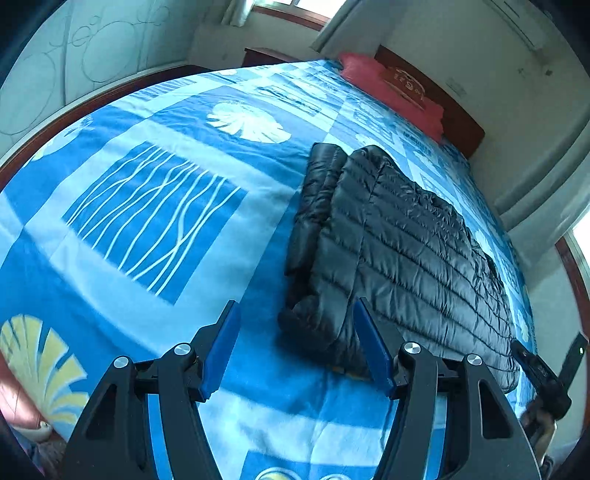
What's the as-the-crow-flies distance from the spot at pixel x=316, y=373 to the spot at pixel x=204, y=358, in centimeters?
About 12.3 cm, straight-line.
From this vantage point, how far off is the spot at pixel x=187, y=412, in centimeters?
Its depth is about 4.4 cm.
What distance is there between the spot at pixel x=167, y=257 and the spot at pixel x=269, y=160, in centimeters?
About 18.3 cm.
